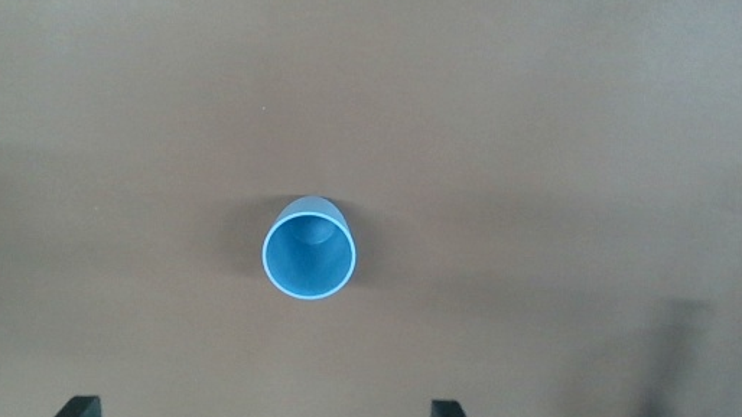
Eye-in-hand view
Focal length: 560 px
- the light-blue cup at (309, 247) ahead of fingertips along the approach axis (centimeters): 39.8
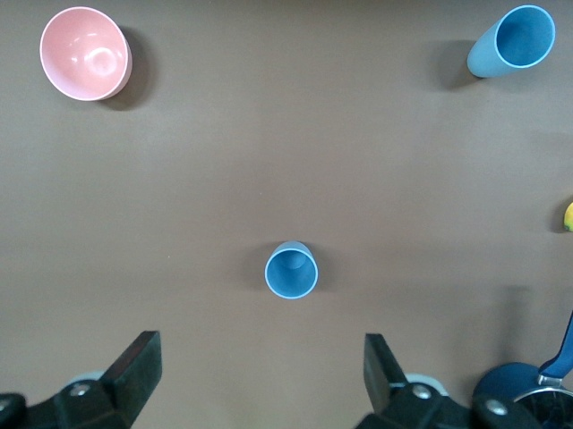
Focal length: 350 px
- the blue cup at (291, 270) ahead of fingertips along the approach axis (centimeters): 43.2
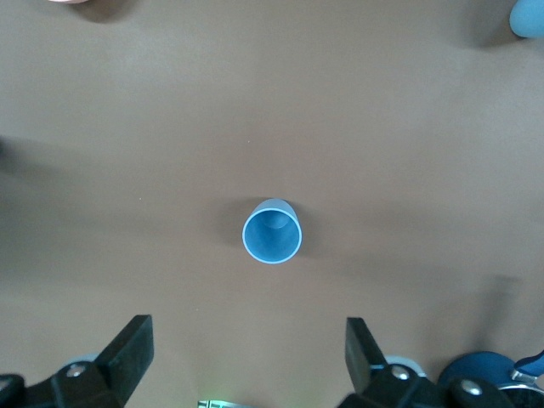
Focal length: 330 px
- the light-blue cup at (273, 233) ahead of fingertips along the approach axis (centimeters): 35.6
